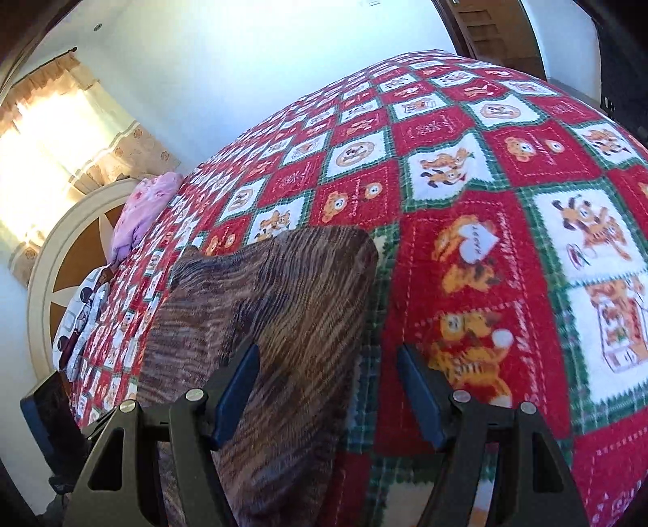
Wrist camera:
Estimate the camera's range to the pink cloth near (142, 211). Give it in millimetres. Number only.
1021
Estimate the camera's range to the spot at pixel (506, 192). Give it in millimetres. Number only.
129
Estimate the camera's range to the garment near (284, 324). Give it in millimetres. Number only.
130
